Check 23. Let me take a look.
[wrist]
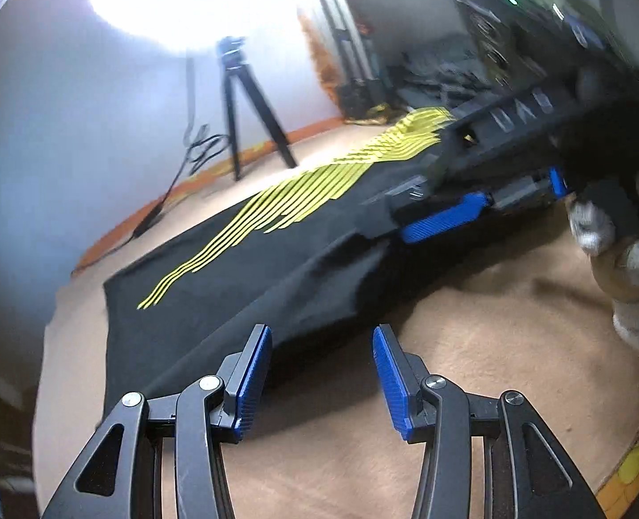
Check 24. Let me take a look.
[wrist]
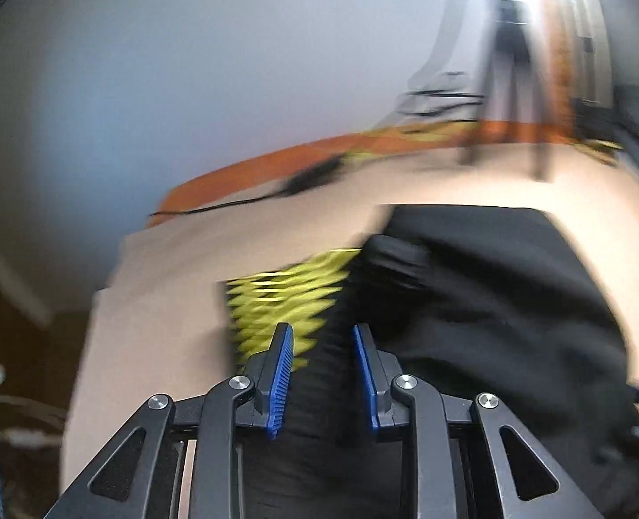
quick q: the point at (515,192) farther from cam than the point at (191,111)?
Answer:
no
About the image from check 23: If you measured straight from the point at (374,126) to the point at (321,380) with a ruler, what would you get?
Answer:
Roughly 33 centimeters.
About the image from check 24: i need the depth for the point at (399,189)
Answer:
Its depth is about 21 centimeters.
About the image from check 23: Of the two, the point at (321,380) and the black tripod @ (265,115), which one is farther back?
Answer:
The black tripod @ (265,115) is further away.
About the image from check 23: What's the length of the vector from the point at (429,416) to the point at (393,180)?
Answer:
Somewhere around 20 centimeters.
